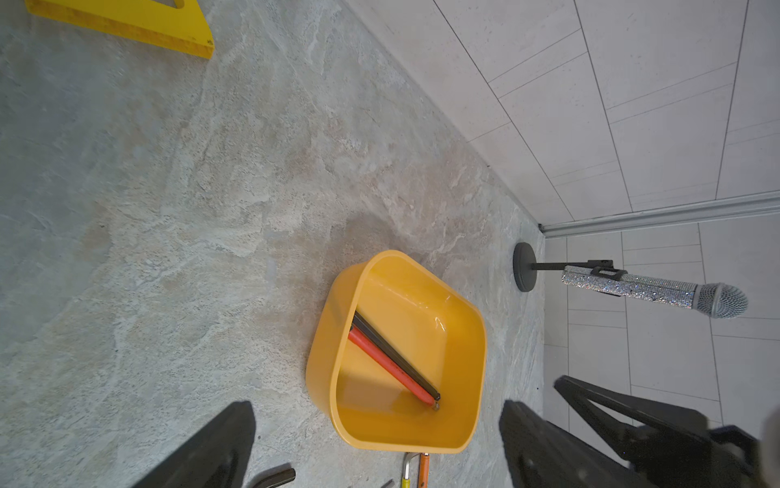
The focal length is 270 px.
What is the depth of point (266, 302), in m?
0.237
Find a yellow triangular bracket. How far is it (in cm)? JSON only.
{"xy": [144, 21], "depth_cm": 18.2}
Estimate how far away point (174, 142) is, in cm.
19.9
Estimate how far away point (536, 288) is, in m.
0.724
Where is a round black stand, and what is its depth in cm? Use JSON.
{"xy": [524, 258], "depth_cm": 63.3}
